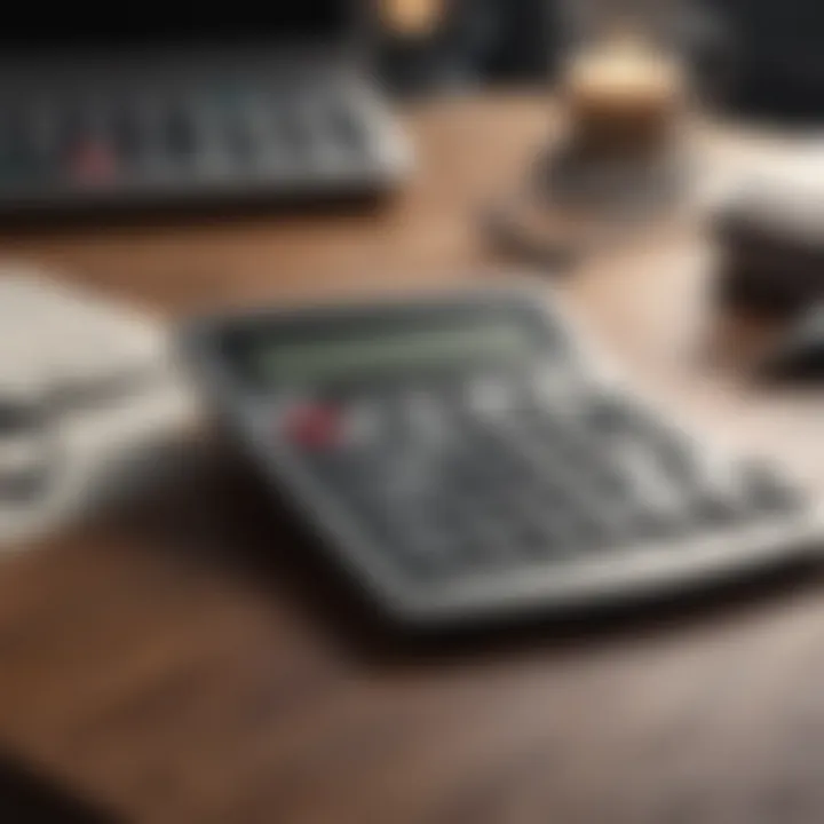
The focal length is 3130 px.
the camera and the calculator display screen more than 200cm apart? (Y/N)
N
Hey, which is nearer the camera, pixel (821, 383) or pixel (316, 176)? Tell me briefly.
Pretty sure it's pixel (821, 383).
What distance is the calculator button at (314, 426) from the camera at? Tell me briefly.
Approximately 87.8cm.
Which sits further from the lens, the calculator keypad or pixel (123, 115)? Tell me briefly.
Pixel (123, 115) is further away.
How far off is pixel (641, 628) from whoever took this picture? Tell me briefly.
Depth: 82.6cm.
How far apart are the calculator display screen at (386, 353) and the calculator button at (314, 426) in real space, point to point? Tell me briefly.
Close to 5.3cm.
